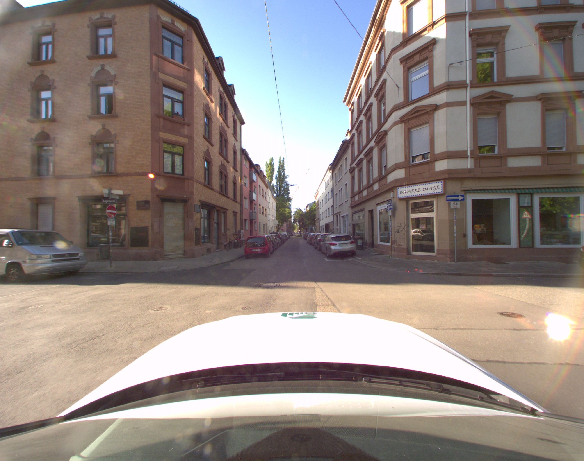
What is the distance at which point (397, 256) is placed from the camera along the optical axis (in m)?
12.1

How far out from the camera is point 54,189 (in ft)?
41.1

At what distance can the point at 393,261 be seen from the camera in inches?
429

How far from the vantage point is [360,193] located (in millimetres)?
19062

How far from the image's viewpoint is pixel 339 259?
12975 mm

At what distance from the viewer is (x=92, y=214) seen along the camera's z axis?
13.2 meters

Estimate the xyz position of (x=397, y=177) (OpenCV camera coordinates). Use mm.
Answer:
(5599, -2840, 12121)

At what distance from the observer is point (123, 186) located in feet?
39.7

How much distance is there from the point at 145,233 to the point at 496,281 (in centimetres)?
1522

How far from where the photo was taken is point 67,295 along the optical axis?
5.80 meters

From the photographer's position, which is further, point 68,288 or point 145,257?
point 145,257

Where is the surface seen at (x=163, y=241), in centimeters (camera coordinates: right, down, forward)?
(-747, 70, 1234)

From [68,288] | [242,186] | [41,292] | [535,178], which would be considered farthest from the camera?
[242,186]

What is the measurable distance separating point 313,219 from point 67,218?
199ft

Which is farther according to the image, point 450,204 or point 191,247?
point 191,247

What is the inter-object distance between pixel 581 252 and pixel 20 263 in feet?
63.4

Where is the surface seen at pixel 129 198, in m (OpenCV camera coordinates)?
(-9.21, -1.67, 12.08)

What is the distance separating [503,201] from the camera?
35.0ft

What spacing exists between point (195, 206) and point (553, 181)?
18.4 m

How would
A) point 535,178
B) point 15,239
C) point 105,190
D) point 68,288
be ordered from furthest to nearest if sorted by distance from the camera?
point 105,190 → point 535,178 → point 15,239 → point 68,288

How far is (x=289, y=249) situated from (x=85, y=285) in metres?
14.4

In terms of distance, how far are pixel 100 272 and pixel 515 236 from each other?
18.5 m
